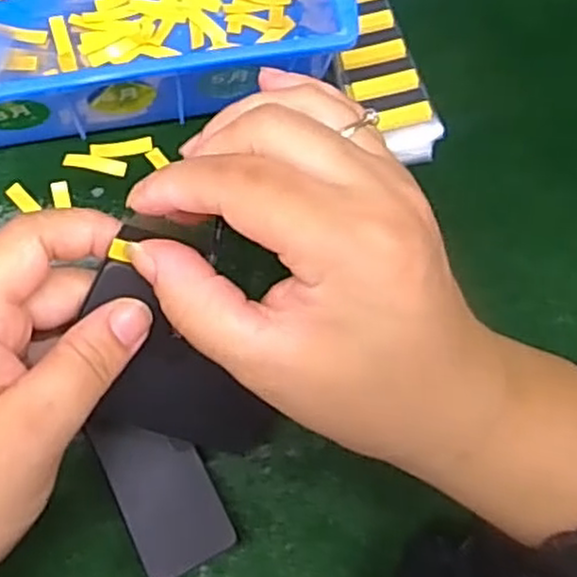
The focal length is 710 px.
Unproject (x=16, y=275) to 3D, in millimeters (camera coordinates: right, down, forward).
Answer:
(-79, -4, 199)

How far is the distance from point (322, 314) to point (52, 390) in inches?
3.07

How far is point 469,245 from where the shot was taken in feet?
1.102

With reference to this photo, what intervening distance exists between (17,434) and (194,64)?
153 mm

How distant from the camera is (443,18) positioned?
0.354m

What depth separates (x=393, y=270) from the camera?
0.190 metres

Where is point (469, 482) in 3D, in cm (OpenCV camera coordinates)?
(4.8, 5.2, 22.3)

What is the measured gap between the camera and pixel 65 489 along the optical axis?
28.8cm

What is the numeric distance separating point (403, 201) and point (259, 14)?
178 mm

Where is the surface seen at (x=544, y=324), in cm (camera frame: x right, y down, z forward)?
(10.4, 1.2, 32.8)

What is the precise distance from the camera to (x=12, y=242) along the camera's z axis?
19.9 centimetres

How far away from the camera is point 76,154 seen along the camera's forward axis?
317 mm

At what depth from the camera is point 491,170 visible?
13.42 inches

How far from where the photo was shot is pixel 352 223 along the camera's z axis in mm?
185

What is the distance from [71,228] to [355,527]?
0.166 m

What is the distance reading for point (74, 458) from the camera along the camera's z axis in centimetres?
29.0

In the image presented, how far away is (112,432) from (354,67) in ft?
0.629

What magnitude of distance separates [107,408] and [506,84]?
238 mm
